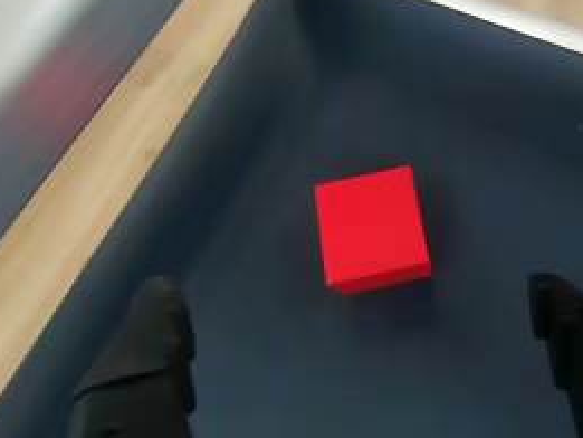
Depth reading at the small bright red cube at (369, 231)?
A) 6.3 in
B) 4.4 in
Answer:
A
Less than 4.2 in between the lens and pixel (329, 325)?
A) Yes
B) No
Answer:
B
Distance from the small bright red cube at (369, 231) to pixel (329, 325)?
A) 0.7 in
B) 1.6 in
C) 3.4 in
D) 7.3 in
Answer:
B
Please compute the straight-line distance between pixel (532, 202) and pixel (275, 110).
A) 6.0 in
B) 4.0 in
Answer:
B
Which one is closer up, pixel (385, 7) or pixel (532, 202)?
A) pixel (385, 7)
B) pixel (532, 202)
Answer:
B
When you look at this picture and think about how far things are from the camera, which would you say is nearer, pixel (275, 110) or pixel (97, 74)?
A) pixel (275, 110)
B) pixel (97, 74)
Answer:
B
